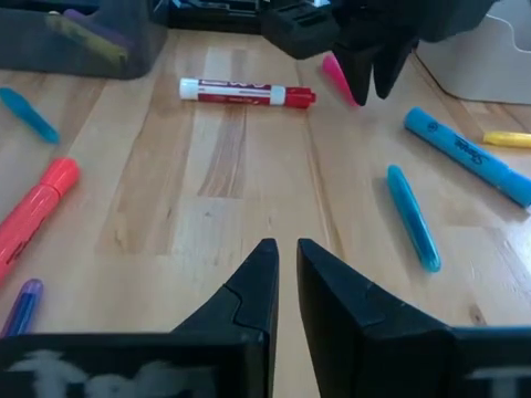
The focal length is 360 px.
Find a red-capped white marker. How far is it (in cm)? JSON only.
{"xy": [222, 92], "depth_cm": 31.7}
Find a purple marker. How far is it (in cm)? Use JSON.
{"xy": [21, 316], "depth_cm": 17.1}
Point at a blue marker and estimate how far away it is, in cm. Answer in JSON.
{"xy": [518, 187], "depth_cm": 26.0}
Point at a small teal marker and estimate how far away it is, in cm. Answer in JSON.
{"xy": [13, 100], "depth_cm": 29.0}
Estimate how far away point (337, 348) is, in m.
0.072
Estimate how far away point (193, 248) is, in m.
0.215
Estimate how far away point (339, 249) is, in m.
0.223
